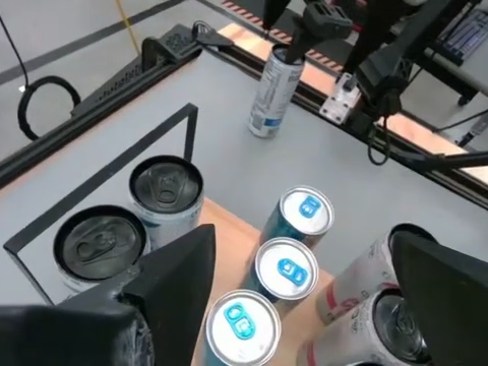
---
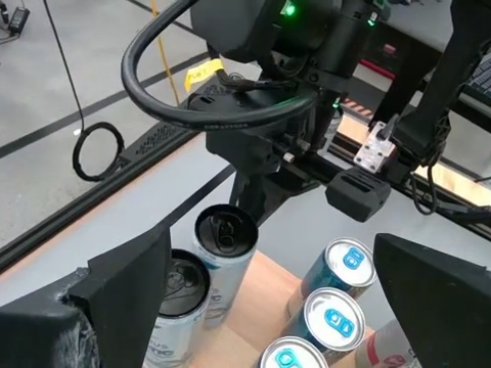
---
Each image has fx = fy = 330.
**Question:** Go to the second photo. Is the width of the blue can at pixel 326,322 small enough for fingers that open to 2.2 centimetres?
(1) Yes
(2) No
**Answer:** (2) No

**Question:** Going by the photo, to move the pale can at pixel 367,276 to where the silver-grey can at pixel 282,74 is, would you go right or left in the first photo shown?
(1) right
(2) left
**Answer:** (2) left

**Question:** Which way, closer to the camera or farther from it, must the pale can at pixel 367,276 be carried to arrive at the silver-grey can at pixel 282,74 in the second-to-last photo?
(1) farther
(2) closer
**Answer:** (1) farther

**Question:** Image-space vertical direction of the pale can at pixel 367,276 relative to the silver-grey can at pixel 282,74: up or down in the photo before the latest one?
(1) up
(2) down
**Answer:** (2) down

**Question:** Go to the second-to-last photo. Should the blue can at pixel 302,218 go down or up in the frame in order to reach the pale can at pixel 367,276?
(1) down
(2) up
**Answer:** (1) down

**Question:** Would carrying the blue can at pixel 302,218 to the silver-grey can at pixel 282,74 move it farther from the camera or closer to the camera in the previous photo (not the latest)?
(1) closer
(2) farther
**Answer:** (2) farther

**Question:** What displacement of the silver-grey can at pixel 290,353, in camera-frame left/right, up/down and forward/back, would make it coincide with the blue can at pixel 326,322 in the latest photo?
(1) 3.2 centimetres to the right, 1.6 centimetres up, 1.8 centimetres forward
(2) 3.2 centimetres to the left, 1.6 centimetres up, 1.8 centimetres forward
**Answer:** (1) 3.2 centimetres to the right, 1.6 centimetres up, 1.8 centimetres forward

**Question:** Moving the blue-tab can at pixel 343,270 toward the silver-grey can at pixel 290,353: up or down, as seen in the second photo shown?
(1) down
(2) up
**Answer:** (1) down

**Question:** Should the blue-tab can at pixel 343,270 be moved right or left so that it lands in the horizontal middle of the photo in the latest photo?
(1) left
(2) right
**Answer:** (1) left

